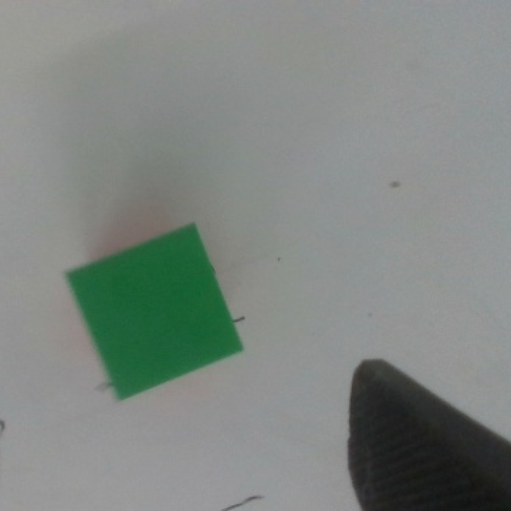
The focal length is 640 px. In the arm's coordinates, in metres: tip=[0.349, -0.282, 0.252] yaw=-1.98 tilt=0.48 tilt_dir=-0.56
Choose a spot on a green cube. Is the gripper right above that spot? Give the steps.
Green cube: at (148, 295)
Going straight down, the gripper lands at: (153, 371)
Offset right in the picture ≈ -0.001 m
Offset up in the picture ≈ 0.025 m
Picture right, in the arm's axes = (cos(yaw), sin(yaw)) = (cos(-1.98), sin(-1.98)) = (-0.398, -0.917)
Picture up, in the arm's axes = (-sin(yaw), cos(yaw)) = (0.917, -0.398)
Move = offset right × picture right + offset up × picture up = -0.001 × (-0.398, -0.917) + 0.025 × (0.917, -0.398) = (0.023, -0.009) m
Target = tip + move = (0.349, -0.282) + (0.023, -0.009) = (0.372, -0.291) m
Distance to move = √(0.023² + (-0.009)²) = 0.025 m
Lined up (within 0.02 m)? 0.025 ≥ 0.02, so no
